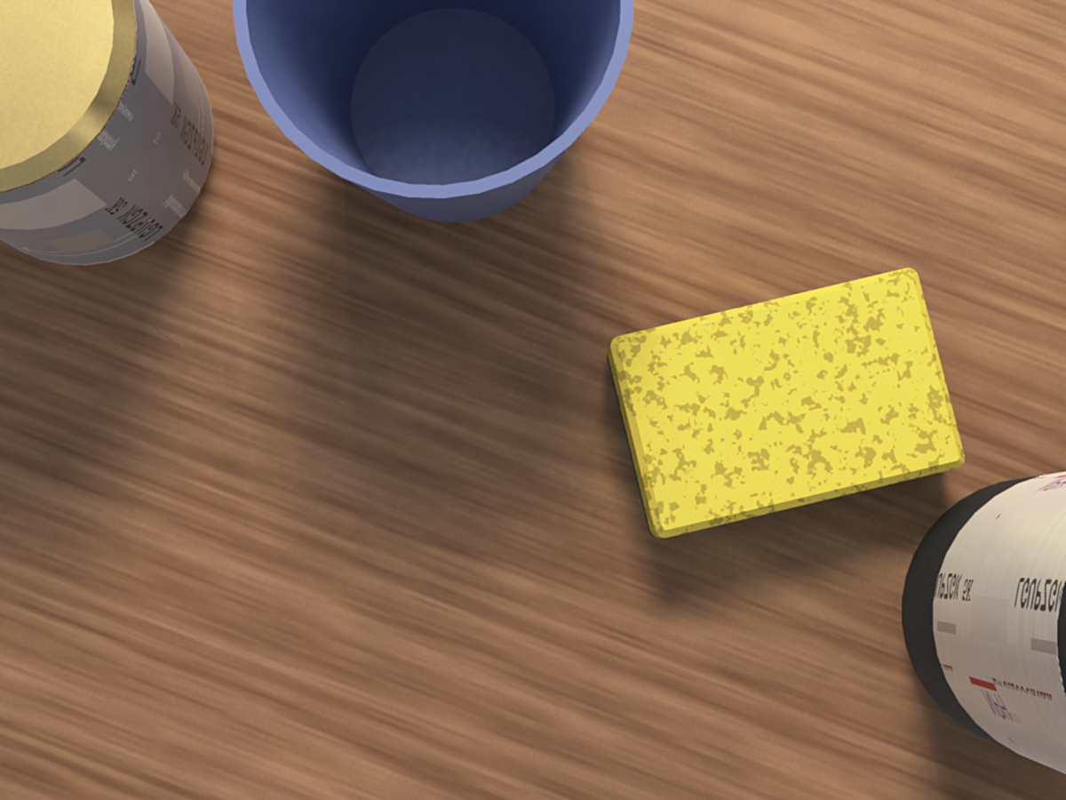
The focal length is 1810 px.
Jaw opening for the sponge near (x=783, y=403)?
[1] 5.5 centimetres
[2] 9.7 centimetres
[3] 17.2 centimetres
[1] 5.5 centimetres
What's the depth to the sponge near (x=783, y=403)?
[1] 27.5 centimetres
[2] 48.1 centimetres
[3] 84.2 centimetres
[2] 48.1 centimetres
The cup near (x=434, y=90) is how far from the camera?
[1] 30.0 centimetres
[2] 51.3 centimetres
[2] 51.3 centimetres
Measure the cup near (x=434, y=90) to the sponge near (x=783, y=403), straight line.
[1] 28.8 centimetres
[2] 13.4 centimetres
[2] 13.4 centimetres
